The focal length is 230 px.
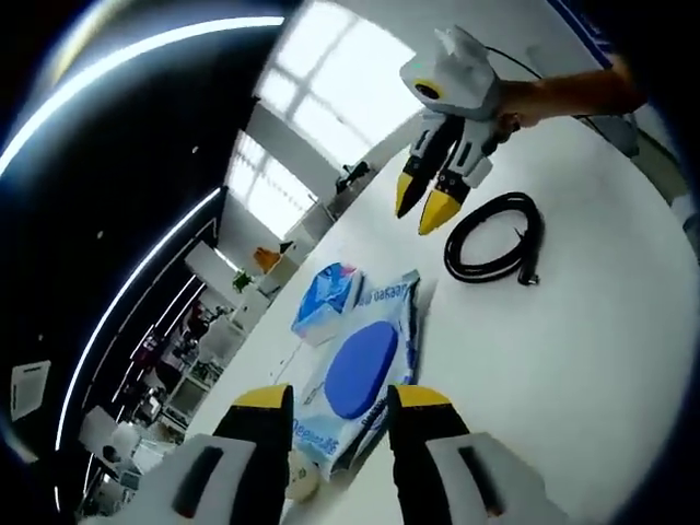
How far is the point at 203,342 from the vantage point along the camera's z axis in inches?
97.34

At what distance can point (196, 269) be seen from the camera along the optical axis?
4.82 m

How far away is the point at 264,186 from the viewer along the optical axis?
4.07 m

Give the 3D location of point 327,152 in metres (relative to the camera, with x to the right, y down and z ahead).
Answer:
(-0.264, -1.692, 2.845)

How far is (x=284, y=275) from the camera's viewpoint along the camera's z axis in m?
3.72

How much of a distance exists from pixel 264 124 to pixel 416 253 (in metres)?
3.67

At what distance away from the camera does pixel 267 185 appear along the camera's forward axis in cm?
400.1

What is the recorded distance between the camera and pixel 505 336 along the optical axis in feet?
0.47

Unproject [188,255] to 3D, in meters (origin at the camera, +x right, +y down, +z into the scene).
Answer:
(-3.946, -0.512, 4.774)

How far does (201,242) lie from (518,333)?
6.34 m

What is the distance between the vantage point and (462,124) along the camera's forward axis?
0.611ft

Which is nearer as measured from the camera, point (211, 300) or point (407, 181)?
point (407, 181)

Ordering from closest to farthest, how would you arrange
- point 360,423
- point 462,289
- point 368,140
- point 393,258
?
point 360,423
point 462,289
point 393,258
point 368,140

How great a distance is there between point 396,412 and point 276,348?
501 mm

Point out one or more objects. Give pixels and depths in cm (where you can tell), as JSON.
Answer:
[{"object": "smaller blue tissue packet", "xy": [328, 298], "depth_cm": 34.7}, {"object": "black cable", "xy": [494, 237]}, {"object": "round white table", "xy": [592, 361]}]

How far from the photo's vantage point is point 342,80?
6.068ft

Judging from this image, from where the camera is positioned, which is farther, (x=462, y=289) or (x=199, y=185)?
(x=199, y=185)

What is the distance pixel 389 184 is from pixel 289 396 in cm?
97.1
